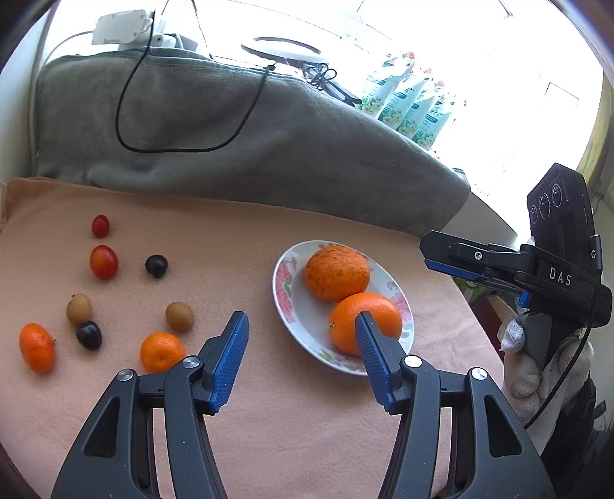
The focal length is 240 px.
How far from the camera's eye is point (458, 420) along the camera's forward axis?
54 millimetres

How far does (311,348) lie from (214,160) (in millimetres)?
235

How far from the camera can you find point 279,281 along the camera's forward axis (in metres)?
0.236

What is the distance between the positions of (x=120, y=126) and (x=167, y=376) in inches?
11.24

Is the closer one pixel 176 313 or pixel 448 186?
pixel 176 313

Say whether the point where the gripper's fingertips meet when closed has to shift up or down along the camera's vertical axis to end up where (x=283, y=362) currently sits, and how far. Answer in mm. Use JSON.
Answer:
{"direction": "down", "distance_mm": 64}

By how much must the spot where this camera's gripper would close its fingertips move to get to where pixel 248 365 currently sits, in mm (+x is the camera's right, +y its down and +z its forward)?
(-47, 61, 56)

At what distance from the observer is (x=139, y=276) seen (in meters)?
0.197

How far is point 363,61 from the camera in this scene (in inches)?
16.87

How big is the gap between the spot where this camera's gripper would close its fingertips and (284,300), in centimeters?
9.8

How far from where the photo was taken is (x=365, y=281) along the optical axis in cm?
24.4

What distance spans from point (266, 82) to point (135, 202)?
0.228m

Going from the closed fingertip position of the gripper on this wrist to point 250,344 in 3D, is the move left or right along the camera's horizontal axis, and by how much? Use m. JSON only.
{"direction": "left", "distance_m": 0.048}

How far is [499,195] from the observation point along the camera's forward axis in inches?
57.88

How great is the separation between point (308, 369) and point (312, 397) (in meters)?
0.028

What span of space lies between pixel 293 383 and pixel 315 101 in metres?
0.313

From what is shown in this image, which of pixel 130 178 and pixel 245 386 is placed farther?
pixel 130 178

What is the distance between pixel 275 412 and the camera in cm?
16.2

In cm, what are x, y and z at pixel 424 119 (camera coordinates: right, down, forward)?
(30.2, -33.6, 45.8)

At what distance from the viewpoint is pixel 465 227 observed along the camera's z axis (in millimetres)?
561

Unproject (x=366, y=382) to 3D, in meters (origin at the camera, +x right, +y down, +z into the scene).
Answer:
(0.066, 0.131, 0.210)

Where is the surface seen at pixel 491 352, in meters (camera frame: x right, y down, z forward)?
(0.372, 0.192, 0.324)

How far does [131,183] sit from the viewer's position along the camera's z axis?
24.0cm

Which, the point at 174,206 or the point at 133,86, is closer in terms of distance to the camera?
the point at 133,86

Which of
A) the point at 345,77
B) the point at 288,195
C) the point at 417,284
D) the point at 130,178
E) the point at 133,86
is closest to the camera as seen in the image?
the point at 133,86

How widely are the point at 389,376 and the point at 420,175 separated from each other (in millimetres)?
402

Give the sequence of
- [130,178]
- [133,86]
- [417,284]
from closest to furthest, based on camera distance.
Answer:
[133,86] → [130,178] → [417,284]
